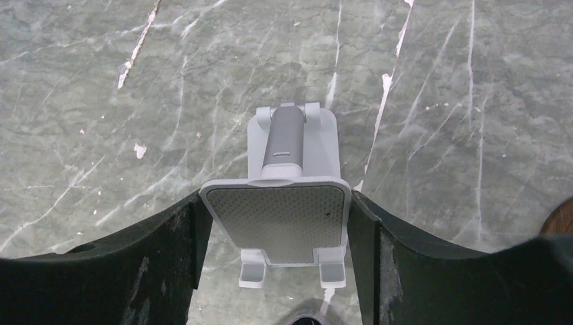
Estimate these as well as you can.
The distance of the light grey phone stand @ (278,215) from point (165,133) is about 15 cm.
The estimated depth of point (165,133) from the camera is 24 cm.
distance from point (159,67) to point (501,77) is roughly 27 cm
In this image, the depth of point (82,154) is roughly 25 cm.
Measured from the camera, the light grey phone stand @ (278,215) is 14 cm away.
